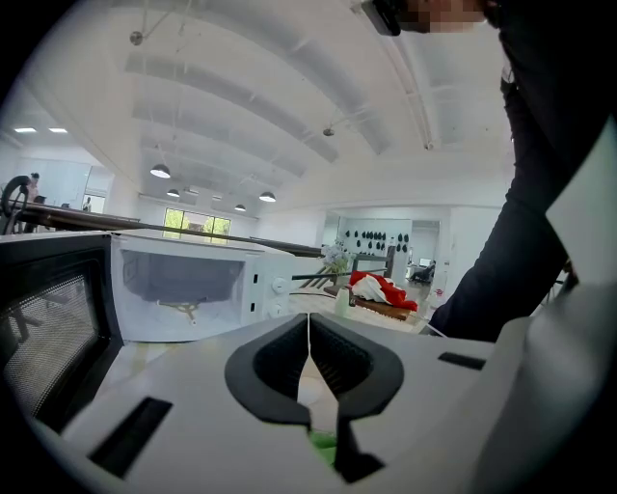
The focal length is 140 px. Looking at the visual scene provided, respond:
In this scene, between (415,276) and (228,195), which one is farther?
(228,195)

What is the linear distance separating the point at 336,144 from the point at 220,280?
12.988 ft

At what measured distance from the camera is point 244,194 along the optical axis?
5.798m

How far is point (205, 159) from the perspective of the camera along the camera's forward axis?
368.8 centimetres

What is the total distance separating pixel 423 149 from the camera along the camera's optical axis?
7.867ft

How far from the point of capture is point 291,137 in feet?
10.326

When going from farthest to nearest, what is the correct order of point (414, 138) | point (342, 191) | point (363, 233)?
point (363, 233)
point (342, 191)
point (414, 138)

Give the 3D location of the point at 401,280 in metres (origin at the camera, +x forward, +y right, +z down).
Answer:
(4.013, 2.920, 1.113)

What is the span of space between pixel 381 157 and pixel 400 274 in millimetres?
3413

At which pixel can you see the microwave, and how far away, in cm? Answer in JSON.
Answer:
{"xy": [183, 290], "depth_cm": 39.2}

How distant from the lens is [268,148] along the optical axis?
11.679 feet

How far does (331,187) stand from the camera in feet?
13.268

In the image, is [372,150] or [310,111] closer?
[310,111]

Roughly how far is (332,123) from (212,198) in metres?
5.199

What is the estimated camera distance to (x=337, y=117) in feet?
7.635

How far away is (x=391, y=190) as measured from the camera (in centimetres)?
290.2

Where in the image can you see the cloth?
(324, 446)

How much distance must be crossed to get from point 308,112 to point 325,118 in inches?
14.00

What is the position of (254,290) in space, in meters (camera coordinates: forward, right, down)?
(0.354, -0.138, 0.119)
